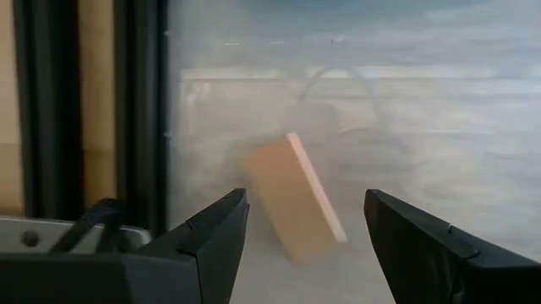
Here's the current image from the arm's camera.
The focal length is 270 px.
measured depth of the spot at pixel (259, 111) (cm):
15
the spot at pixel (117, 87) depth (from camera) (cm):
14
the spot at pixel (259, 111) to the spot at pixel (151, 105) straight line (cm):
6
